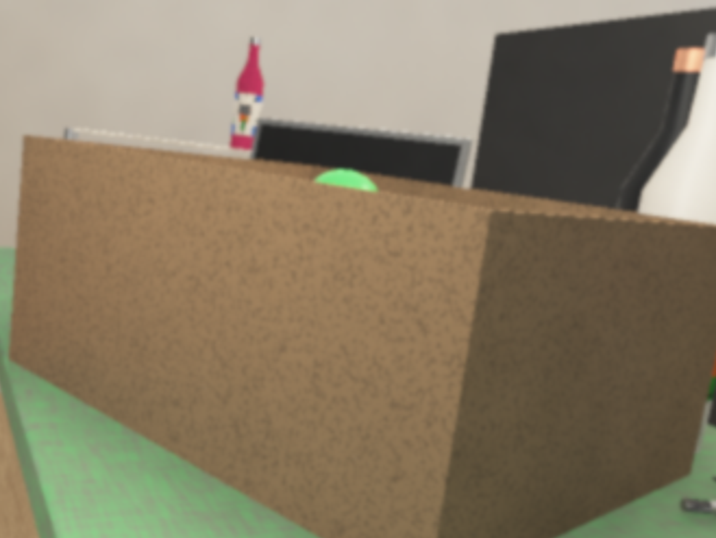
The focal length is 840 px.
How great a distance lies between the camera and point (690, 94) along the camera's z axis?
2.296ft

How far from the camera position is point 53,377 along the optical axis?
577 mm

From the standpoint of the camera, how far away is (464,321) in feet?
1.153

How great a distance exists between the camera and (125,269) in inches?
20.30

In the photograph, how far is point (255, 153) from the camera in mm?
1231

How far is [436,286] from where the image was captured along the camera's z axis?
0.361 m

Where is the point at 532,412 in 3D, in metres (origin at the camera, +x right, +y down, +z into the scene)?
(0.082, 0.068, 0.403)

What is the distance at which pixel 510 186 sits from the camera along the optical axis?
4.599 feet

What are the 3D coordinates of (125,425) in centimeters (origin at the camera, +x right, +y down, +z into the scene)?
(-14.7, 9.9, 51.8)

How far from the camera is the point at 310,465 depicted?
411 mm

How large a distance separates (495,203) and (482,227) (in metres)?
0.348

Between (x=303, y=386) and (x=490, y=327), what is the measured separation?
104 mm

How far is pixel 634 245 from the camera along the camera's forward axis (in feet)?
1.476

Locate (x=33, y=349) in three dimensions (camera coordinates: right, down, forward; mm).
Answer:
(-237, 59, 596)
